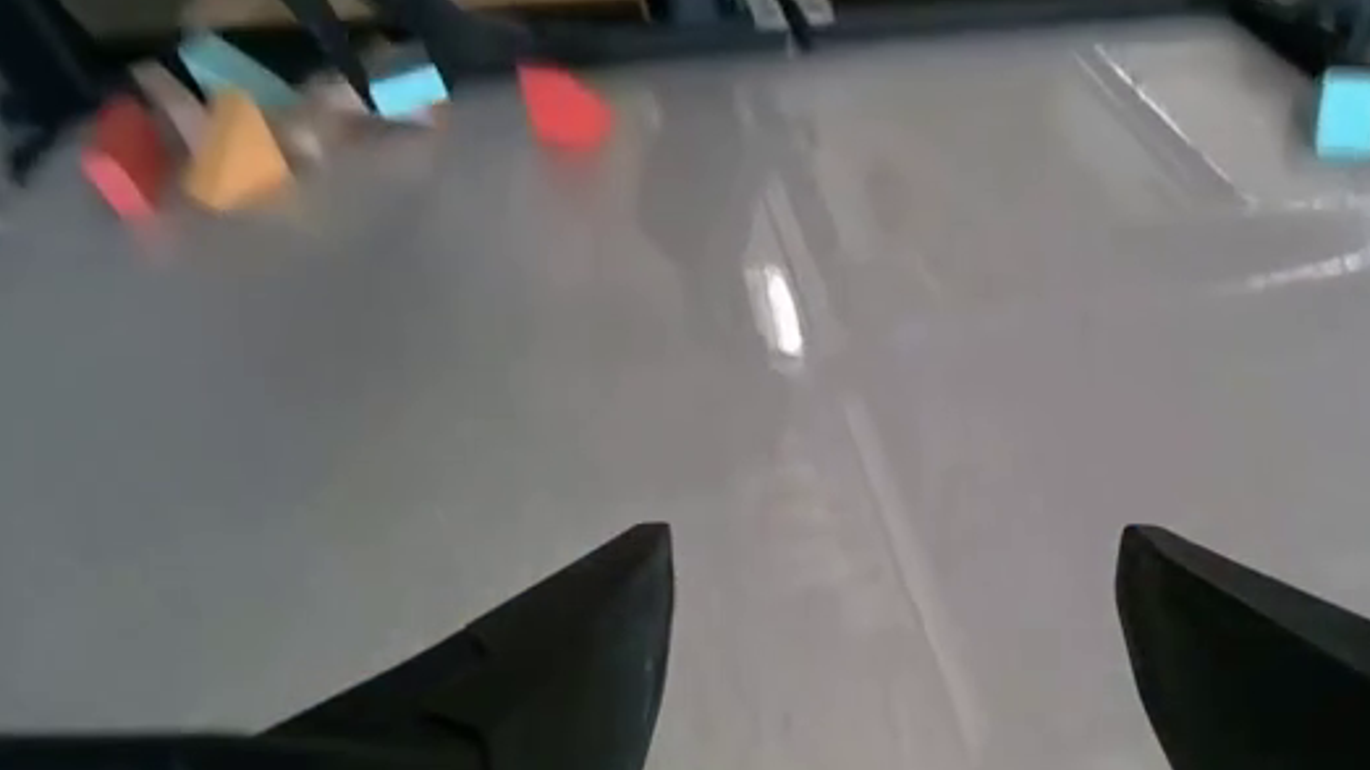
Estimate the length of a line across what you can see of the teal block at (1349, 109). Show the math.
True size ≈ 4.6 cm
Edges: (1344, 157), (1355, 69)
Size in pixels = sqrt((1355 - 1344)^2 + (157 - 69)^2) = 89 px
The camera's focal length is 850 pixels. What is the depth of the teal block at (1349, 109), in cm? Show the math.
Distance from the camera = focal length * true size / size in pixels = 850 * 4.6 / 89 = 43.9 cm
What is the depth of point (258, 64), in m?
0.489
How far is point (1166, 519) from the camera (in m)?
0.293
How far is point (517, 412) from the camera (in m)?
0.330
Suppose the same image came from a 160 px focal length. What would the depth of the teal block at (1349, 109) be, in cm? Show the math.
Distance from the camera = focal length * true size / size in pixels = 160 * 4.6 / 89 = 8.3 cm
